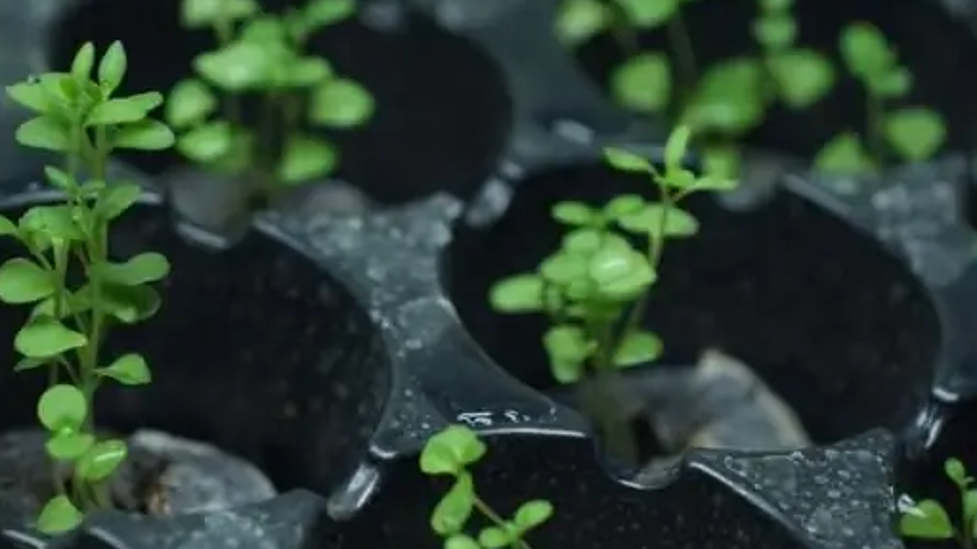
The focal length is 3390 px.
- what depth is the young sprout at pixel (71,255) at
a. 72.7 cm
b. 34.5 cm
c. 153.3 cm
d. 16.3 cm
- b.
